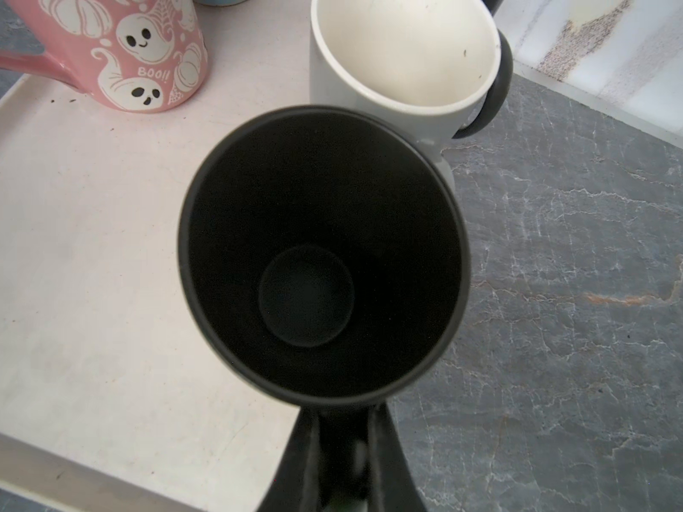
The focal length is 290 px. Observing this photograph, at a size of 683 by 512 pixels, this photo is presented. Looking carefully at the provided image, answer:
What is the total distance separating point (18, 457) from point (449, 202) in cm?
22.7

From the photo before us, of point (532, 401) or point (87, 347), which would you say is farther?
point (532, 401)

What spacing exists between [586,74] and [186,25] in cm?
36.4

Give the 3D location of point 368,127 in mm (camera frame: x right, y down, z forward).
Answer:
(9, -41, 97)

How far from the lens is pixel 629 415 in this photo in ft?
0.655

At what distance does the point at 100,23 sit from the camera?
5.35 inches

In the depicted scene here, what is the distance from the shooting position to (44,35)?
5.60 inches

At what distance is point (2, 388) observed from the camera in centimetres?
15.0

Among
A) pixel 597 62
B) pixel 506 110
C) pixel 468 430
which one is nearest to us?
pixel 468 430

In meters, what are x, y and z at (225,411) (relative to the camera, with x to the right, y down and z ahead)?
(-0.064, 0.080, 0.162)

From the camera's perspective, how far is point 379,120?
0.097m

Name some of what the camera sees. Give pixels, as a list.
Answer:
- grey mug [401,58]

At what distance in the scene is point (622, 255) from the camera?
0.759 ft

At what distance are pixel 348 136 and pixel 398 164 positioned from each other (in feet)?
0.066

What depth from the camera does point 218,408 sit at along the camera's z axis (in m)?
0.162

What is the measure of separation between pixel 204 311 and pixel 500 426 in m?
0.195

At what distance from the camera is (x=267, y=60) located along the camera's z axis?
222mm

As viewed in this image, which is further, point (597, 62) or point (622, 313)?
point (597, 62)
